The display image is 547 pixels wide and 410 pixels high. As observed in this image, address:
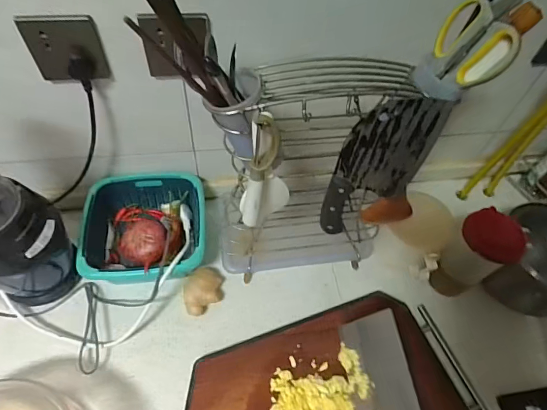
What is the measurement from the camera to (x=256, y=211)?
0.448m

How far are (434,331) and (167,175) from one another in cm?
53.8

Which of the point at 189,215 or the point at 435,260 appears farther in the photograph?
the point at 189,215

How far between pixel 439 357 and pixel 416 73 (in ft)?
1.451

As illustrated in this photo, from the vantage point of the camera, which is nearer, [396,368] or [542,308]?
[396,368]

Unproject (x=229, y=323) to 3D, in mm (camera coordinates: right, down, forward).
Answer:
(-72, 195, 611)

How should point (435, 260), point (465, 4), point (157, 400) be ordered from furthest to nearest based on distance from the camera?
1. point (435, 260)
2. point (157, 400)
3. point (465, 4)

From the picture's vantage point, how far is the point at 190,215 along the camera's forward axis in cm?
69.2

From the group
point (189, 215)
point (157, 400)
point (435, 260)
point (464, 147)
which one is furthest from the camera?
point (464, 147)

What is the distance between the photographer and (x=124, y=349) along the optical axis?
0.583 metres

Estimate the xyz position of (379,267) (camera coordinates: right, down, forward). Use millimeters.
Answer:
(192, 113, 675)

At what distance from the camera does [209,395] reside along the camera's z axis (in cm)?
53.6

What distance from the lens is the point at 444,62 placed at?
400 mm

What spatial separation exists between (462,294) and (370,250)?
6.39 inches

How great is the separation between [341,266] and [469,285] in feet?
0.686

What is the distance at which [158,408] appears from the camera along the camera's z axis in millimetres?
532

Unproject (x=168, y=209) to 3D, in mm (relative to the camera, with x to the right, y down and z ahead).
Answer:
(-197, 9, 700)

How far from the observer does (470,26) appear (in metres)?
0.378

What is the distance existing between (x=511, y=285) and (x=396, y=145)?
0.379 meters

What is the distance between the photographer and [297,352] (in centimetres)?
57.5

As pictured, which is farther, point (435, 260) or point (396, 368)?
point (435, 260)

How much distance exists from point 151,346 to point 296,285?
0.852 feet

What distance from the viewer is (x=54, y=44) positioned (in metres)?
0.470
